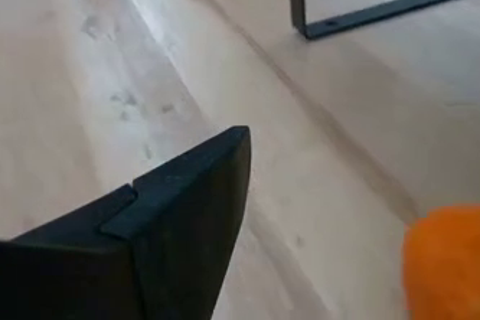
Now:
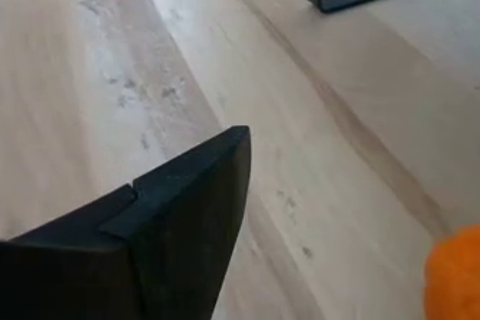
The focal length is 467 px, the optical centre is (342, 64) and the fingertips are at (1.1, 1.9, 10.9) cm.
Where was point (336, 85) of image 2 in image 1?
[322, 101]
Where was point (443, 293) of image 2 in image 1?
[418, 263]
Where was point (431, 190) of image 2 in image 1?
[412, 193]
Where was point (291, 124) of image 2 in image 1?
[283, 136]
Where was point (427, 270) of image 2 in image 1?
[404, 250]
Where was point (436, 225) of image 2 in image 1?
[413, 220]
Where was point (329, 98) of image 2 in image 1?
[316, 113]
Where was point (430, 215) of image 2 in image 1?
[408, 212]
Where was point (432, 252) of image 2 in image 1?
[407, 235]
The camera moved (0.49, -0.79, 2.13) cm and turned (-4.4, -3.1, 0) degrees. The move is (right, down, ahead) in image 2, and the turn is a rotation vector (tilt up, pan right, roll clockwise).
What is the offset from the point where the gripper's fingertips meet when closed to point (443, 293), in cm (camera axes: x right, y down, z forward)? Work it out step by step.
In image 1: (418, 263)
Lens distortion: small
With the camera's turn undone = (418, 263) rotated by (4.4, 3.1, 0) degrees = (442, 224)
Shift in y = 224 − 293 = -69 px
Pixels from centre = 224 − 64 = 160 px
Depth = (focal length × move down − pixels from centre × move ahead) ÷ shift = (467 × (-0.79) − 160 × 2.13) ÷ (-69) = (-368.93 − 340.8) ÷ (-69) = -709.73 ÷ (-69) = 10.3 cm
Right of the camera = (x − centre x) × depth ÷ focal length = (443 − 342) × 10.3 ÷ 467 = 2.2 cm
Down from the camera = (y − centre y) × depth ÷ focal length = (293 − 64) × 10.3 ÷ 467 = 5.1 cm
Offset = (right, down, depth) − fingertips = (2.2, 5.1, 10.3) − (1.1, 1.9, 10.9) = (1.1, 3.2, -0.6) cm
Between the fingers? no
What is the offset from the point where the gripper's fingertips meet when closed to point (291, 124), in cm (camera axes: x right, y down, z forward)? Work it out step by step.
In image 1: (283, 136)
Lens distortion: small
With the camera's turn undone = (283, 136) rotated by (4.4, 3.1, 0) degrees = (309, 99)
Shift in y = 99 − 124 = -25 px
Pixels from centre = 99 − 64 = 35 px
Depth = (focal length × move down − pixels from centre × move ahead) ÷ shift = (467 × (-0.79) − 35 × 2.13) ÷ (-25) = (-368.93 − 74.55) ÷ (-25) = -443.48 ÷ (-25) = 17.7 cm
Right of the camera = (x − centre x) × depth ÷ focal length = (291 − 342) × 17.7 ÷ 467 = -1.9 cm
Down from the camera = (y − centre y) × depth ÷ focal length = (124 − 64) × 17.7 ÷ 467 = 2.3 cm
Offset = (right, down, depth) − fingertips = (-1.9, 2.3, 17.7) − (1.1, 1.9, 10.9) = (-3.0, 0.4, 6.8) cm
Between the fingers? no
